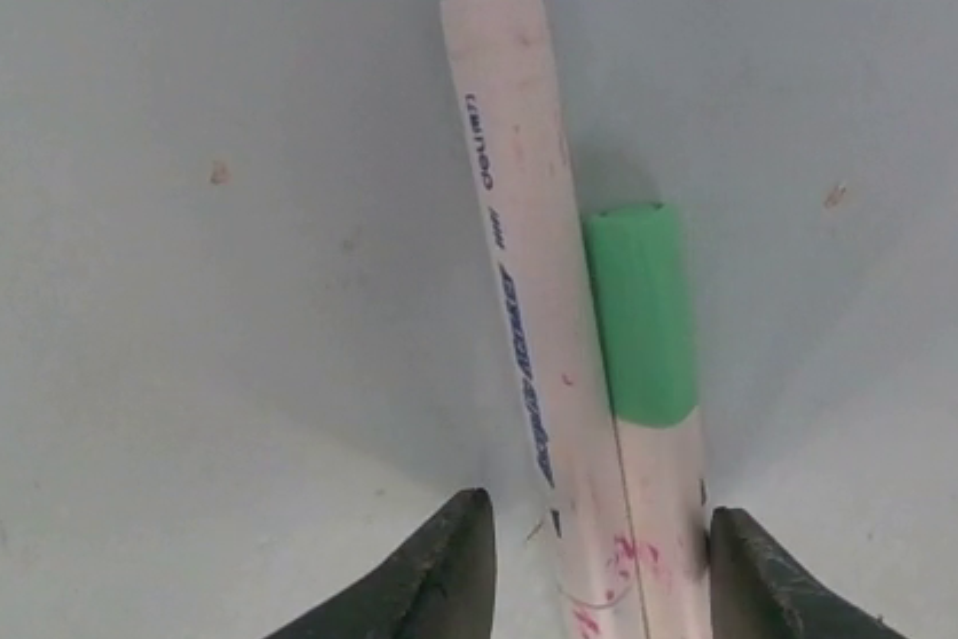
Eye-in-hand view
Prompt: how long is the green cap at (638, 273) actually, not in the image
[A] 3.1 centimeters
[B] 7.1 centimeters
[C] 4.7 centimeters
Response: A

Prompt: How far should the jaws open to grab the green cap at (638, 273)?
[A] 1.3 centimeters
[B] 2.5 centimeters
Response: A

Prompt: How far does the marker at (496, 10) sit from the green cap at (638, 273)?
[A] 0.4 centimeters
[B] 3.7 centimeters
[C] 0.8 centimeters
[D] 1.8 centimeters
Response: B

